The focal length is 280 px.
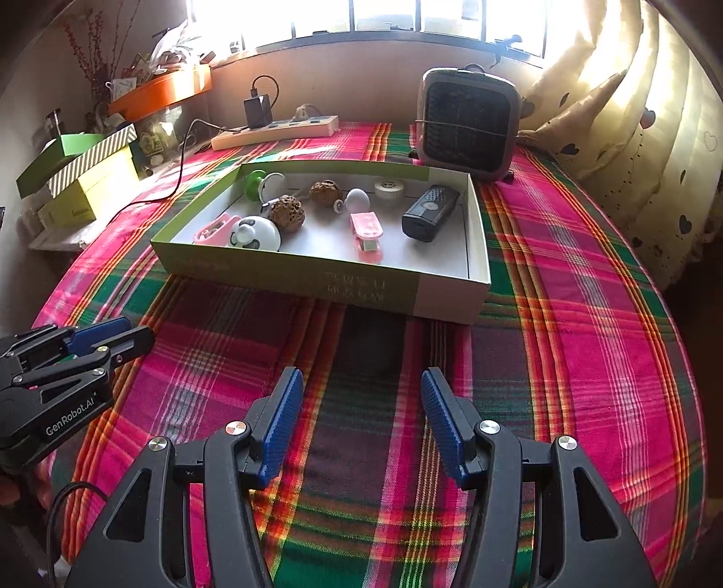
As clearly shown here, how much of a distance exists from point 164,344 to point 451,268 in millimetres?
207

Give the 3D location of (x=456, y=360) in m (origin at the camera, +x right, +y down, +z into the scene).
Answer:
(0.053, 0.031, 0.144)

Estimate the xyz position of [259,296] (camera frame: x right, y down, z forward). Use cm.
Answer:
(-6.7, -0.5, 17.9)

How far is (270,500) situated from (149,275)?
0.217m

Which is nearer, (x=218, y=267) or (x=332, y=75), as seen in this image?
(x=218, y=267)

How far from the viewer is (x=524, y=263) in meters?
0.193

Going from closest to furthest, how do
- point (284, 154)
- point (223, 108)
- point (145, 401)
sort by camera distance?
point (145, 401), point (284, 154), point (223, 108)

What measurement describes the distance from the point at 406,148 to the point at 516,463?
0.417m

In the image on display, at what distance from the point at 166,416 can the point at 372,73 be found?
0.655 meters

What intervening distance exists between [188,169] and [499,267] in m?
0.501

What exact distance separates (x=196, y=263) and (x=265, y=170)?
14.6 centimetres

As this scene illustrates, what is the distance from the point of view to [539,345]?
0.478ft

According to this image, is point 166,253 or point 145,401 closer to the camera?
point 145,401

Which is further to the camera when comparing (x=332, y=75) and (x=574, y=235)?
(x=332, y=75)

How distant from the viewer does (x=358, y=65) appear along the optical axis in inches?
17.10

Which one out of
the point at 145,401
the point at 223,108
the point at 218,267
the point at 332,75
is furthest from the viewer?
the point at 223,108

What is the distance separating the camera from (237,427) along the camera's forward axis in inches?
2.80

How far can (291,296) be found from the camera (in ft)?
0.580

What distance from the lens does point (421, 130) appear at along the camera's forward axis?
270 millimetres

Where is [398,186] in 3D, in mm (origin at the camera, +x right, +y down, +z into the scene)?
(35, -105, 232)

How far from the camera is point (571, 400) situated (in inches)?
4.72

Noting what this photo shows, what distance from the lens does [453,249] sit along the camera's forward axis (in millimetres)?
200

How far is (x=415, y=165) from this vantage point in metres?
0.227
